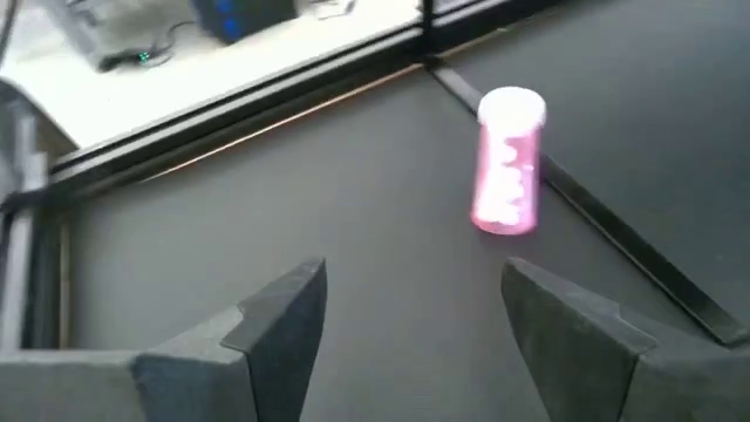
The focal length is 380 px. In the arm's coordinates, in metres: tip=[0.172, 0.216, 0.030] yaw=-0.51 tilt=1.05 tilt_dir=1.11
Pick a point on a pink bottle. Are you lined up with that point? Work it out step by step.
Pink bottle: pixel (496, 220)
Going straight down, the gripper lands at: (415, 331)
Error right in the picture ≈ 0.036 m
Error up in the picture ≈ 0.044 m
Picture right, in the arm's axes = (cos(yaw), sin(yaw)) = (cos(-0.51), sin(-0.51)) = (0.873, -0.488)
Picture up, in the arm's axes = (-sin(yaw), cos(yaw)) = (0.488, 0.873)
Move = error right · picture right + error up · picture up = 0.036 · (0.873, -0.488) + 0.044 · (0.488, 0.873) = (0.053, 0.021) m
Target = tip + move = (0.172, 0.216) + (0.053, 0.021) = (0.225, 0.237) m
Distance to move = √(0.053² + 0.021²) = 0.057 m
Lined up (within 0.02 m)? 0.057 ≥ 0.02, so no
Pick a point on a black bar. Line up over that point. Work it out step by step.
Black bar: pixel (728, 332)
Going straight down, the gripper lands at: (415, 331)
Error right in the picture ≈ 0.104 m
Error up in the picture ≈ -0.005 m
Picture right, in the arm's axes = (cos(yaw), sin(yaw)) = (cos(-0.51), sin(-0.51)) = (0.873, -0.488)
Picture up, in the arm's axes = (-sin(yaw), cos(yaw)) = (0.488, 0.873)
Move = error right · picture right + error up · picture up = 0.104 · (0.873, -0.488) + (-0.005) · (0.488, 0.873) = (0.088, -0.055) m
Target = tip + move = (0.172, 0.216) + (0.088, -0.055) = (0.260, 0.161) m
Distance to move = √(0.088² + (-0.055)²) = 0.104 m
Lined up to begin with (within 0.02 m)? 0.104 ≥ 0.02, so no
